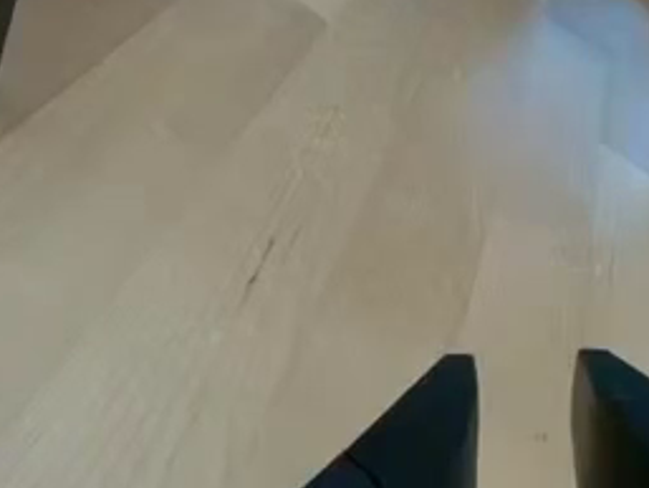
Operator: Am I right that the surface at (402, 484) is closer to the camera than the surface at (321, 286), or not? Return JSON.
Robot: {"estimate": true}
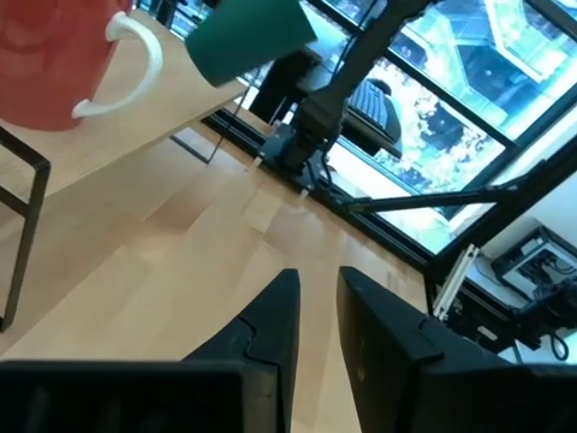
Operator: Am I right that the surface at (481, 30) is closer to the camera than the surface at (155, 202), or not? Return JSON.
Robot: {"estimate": false}
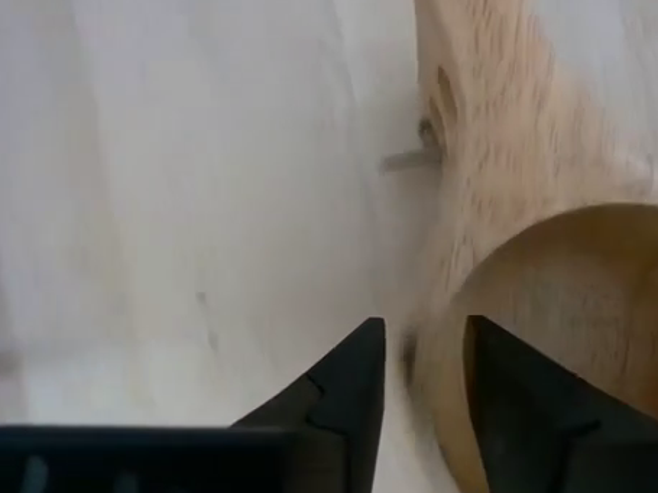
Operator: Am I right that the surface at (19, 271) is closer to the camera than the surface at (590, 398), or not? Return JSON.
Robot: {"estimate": false}
